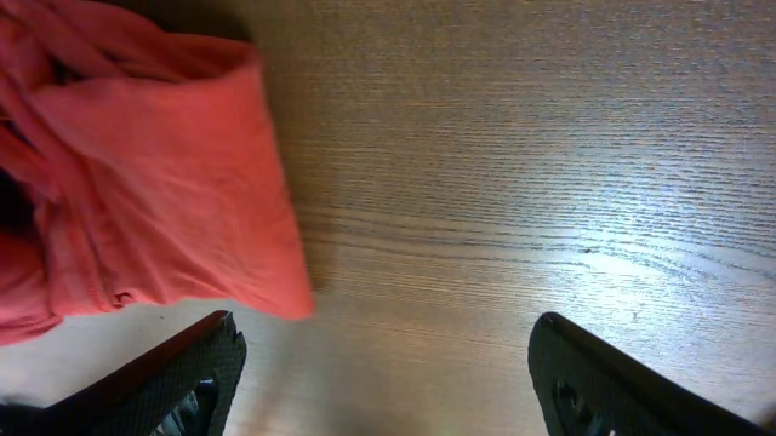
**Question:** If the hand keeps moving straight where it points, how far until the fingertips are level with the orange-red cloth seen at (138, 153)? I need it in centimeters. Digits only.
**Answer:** 10.0

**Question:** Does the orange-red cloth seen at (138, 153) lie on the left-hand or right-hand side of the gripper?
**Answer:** left

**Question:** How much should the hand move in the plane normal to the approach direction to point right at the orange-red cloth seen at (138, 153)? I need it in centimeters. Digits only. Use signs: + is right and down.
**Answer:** (-11.2, -2.4)

